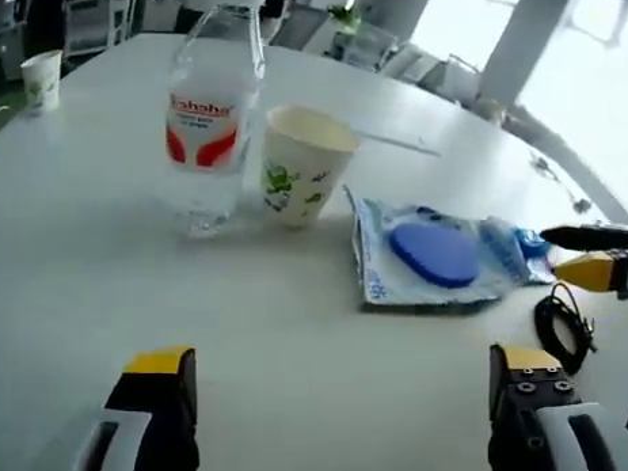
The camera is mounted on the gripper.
How much jaw opening does the white paper cup @ 311,145 require? [centimetres]
5.6 centimetres.
Report the depth value at the white paper cup @ 311,145. [centimetres]
17.7 centimetres.
Longest visible extent of the white paper cup @ 311,145? [centimetres]
8.7 centimetres.
